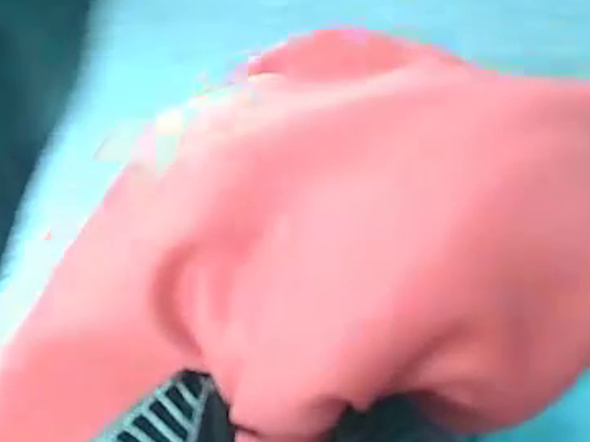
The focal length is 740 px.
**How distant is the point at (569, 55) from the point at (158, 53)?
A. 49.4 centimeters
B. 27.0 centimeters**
B

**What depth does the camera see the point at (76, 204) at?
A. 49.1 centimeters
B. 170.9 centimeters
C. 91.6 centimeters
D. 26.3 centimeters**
A

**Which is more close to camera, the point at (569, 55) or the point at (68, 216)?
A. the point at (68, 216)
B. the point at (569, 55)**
B

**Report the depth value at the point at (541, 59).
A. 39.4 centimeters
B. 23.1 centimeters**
A

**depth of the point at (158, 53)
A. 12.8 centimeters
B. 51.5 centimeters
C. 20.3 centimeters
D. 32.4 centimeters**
B

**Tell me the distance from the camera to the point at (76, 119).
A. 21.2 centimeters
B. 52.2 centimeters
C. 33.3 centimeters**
B

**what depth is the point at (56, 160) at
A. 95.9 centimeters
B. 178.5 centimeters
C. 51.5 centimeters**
C

